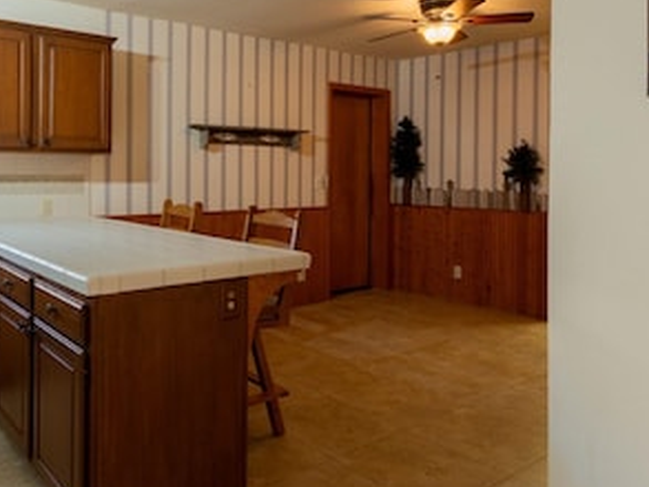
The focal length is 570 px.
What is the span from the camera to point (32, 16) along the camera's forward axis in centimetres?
334

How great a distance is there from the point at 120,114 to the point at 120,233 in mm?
1552

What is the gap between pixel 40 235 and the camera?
8.42ft

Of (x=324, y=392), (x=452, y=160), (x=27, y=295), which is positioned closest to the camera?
(x=27, y=295)

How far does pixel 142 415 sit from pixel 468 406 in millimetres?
1996

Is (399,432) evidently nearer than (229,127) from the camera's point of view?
Yes

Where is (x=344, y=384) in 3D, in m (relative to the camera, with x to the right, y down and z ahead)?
(0.07, 0.79, 3.48)

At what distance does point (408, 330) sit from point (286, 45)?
104 inches

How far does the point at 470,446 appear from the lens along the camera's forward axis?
9.39 ft

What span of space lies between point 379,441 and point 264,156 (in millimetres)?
2868

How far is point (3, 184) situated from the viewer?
3.34 meters

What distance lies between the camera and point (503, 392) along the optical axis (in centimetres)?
353

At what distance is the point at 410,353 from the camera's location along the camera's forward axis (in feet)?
13.6

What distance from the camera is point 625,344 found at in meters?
1.16

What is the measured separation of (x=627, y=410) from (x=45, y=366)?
170 cm

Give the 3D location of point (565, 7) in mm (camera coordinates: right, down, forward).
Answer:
(512, -527, 1318)

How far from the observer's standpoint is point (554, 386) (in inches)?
58.3

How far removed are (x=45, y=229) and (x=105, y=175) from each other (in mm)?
1095

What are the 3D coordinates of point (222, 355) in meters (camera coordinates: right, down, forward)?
(-0.37, 0.38, 2.00)

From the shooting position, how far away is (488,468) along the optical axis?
2683mm

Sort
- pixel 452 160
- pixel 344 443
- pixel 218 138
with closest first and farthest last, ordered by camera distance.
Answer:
1. pixel 344 443
2. pixel 218 138
3. pixel 452 160

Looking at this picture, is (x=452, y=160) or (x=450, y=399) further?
(x=452, y=160)

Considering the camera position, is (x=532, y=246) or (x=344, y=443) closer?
(x=344, y=443)
